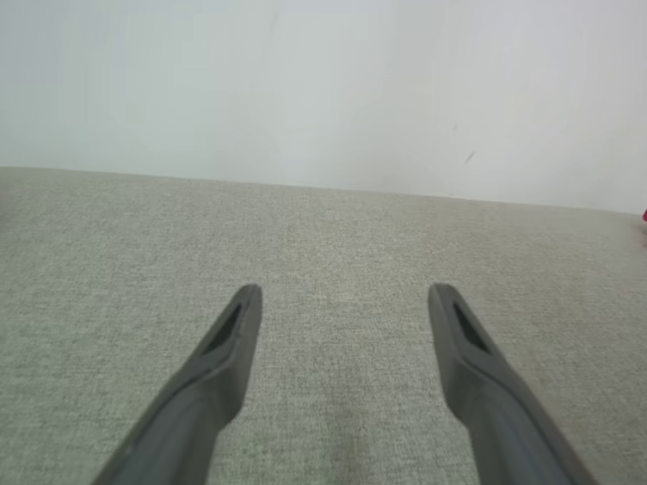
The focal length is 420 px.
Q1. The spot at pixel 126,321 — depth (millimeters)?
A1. 181 mm

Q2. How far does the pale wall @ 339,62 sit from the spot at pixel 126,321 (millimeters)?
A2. 384 mm

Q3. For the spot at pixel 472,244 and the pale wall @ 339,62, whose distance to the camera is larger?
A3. the pale wall @ 339,62

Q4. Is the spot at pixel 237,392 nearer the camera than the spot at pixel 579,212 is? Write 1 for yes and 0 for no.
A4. 1

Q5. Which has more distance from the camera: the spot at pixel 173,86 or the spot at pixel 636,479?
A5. the spot at pixel 173,86

